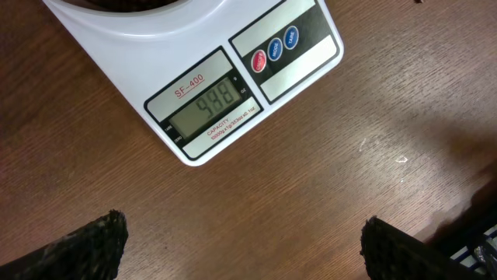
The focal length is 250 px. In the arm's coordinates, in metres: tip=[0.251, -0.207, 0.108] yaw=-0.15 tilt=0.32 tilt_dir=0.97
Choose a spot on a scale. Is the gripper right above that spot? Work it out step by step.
Scale: pixel (207, 61)
Where the gripper would land: (227, 156)
Error right in the image ~ -0.014 m
Error up in the image ~ 0.074 m
Image right, in the arm's axes = (cos(yaw), sin(yaw)) = (cos(-0.15), sin(-0.15)) = (0.989, -0.149)
Image up, in the arm's axes = (-sin(yaw), cos(yaw)) = (0.149, 0.989)
Move = error right * image right + error up * image up = -0.014 * (0.989, -0.149) + 0.074 * (0.149, 0.989) = (-0.003, 0.075) m
New position = tip + move = (0.251, -0.207) + (-0.003, 0.075) = (0.248, -0.132) m
Length of the move = sqrt((-0.003)**2 + 0.075**2) = 0.075 m
Lined up (within 0.02 m)? 0.075 >= 0.02, so no
